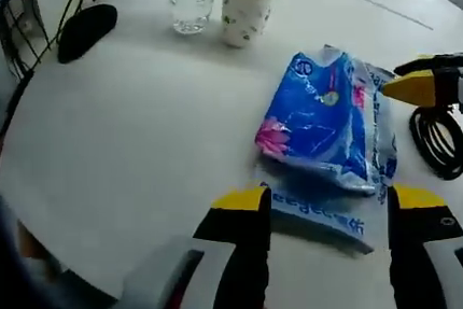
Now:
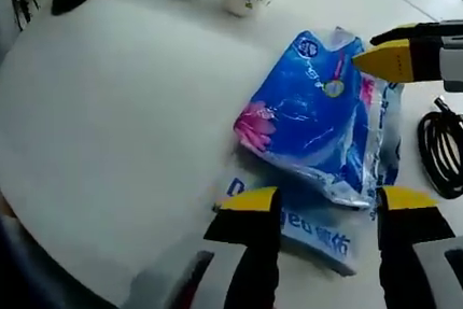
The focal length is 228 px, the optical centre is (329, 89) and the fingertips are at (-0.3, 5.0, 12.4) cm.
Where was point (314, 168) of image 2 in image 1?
[326, 162]
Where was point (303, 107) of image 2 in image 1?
[307, 117]
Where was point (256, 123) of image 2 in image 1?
[273, 135]
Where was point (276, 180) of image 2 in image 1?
[295, 177]
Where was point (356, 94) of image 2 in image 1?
[350, 100]
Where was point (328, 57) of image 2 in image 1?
[322, 73]
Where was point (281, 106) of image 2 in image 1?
[290, 118]
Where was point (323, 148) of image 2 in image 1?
[329, 148]
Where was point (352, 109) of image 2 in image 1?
[348, 113]
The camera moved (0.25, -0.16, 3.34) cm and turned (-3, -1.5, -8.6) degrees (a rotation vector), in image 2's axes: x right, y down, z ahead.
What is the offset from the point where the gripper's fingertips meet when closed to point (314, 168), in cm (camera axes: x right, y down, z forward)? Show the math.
Same point in image 1: (326, 162)
Lens distortion: small
With the camera's turn undone = (326, 162) rotated by (3, 1.5, 8.6) degrees = (322, 148)
Disparity in y = 148 - 168 = -20 px
Pixels from centre = 148 - 89 = 59 px
Depth = (focal length · move down - pixels from centre · move ahead) / disparity = (228 · (-0.16) - 59 · 3.34) / (-20) = (-36.48 - 197.06) / (-20) = -233.54 / (-20) = 11.7 cm
Right of the camera = (x - centre x) · depth / focal length = (314 - 329) · 11.7 / 228 = -0.8 cm
Down from the camera = (y - centre y) · depth / focal length = (168 - 89) · 11.7 / 228 = 4.1 cm
From the fingertips = (right, down, depth) - fingertips = (-0.8, 4.1, 11.7) - (-0.3, 5.0, 12.4) = (-0.5, -0.9, -0.7) cm
Between the fingers? yes
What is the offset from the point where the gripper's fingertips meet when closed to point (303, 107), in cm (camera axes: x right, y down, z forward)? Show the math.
Same point in image 1: (307, 117)
Lens distortion: small
With the camera's turn undone = (307, 117) rotated by (3, 1.5, 8.6) degrees = (310, 102)
Disparity in x = 310 - 303 = 7 px, too small to triangulate
Depth ≈ 15.7 cm
Right of the camera = (x - centre x) · depth / focal length = (303 - 329) · 15.7 / 228 = -1.8 cm
Down from the camera = (y - centre y) · depth / focal length = (107 - 89) · 15.7 / 228 = 1.2 cm
From the fingertips = (right, down, depth) - fingertips = (-1.8, 1.2, 15.7) - (-0.3, 5.0, 12.4) = (-1.5, -3.8, 3.3) cm
Between the fingers? no
